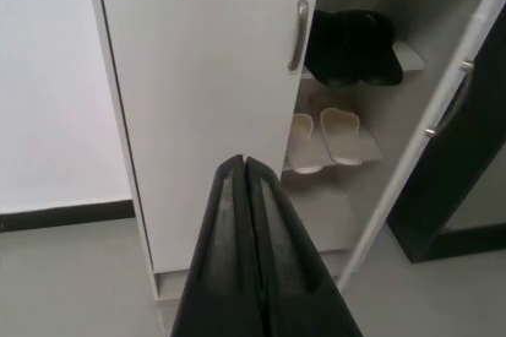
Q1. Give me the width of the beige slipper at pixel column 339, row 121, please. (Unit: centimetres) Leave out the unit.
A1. 8.5

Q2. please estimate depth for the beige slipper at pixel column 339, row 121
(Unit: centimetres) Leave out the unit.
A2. 97.0

